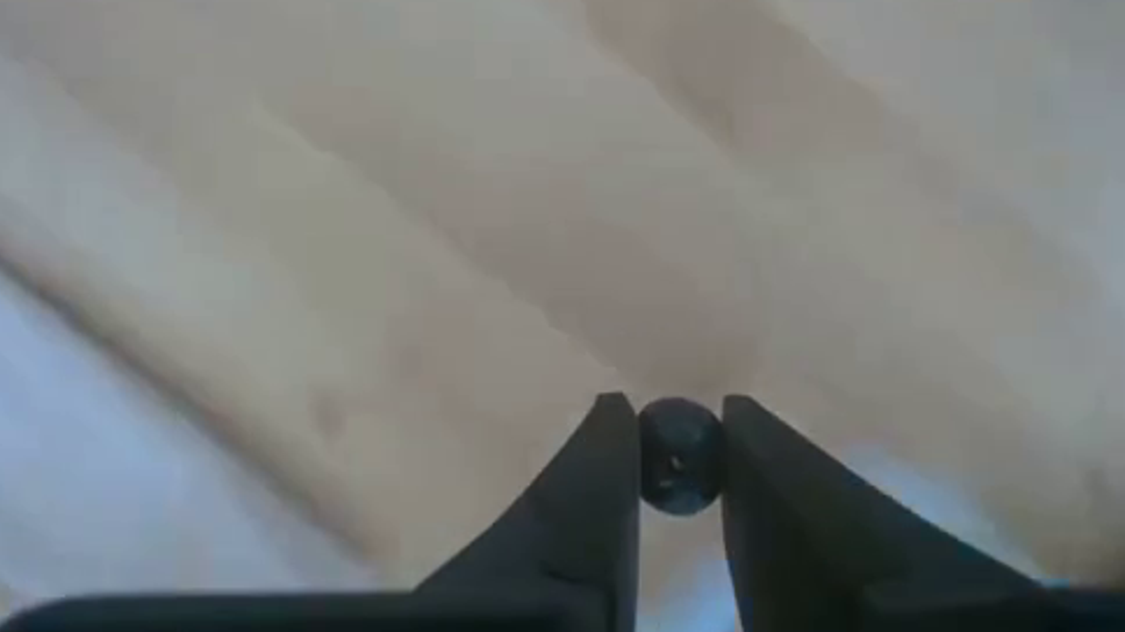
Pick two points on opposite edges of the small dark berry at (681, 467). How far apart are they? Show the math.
True span ≈ 1.5 cm
Edge pixels: (681, 398), (681, 514)
Span in the image = 514 - 398 = 116 px
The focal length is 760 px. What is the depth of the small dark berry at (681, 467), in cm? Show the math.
Depth = focal length × true span / span in the image = 760 × 1.5 / 116 = 9.8 cm
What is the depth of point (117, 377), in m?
0.308
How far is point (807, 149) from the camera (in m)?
0.275
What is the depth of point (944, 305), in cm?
28.1
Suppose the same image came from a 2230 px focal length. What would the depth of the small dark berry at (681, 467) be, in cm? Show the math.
Depth = focal length × true span / span in the image = 2230 × 1.5 / 116 = 28.8 cm
